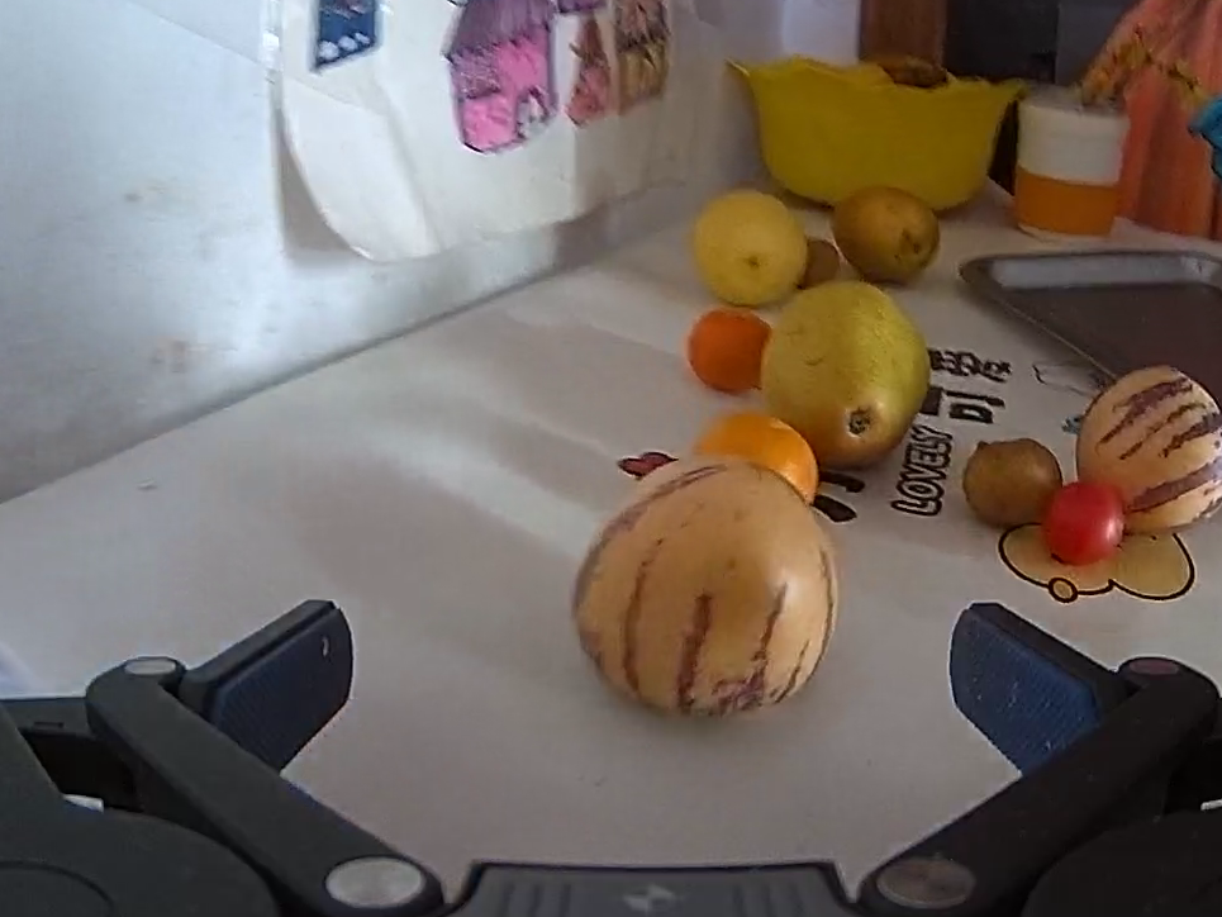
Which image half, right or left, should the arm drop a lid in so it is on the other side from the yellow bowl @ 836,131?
left
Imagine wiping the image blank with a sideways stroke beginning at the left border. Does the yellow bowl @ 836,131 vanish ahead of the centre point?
no
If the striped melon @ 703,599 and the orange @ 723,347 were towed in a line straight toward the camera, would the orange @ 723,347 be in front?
no
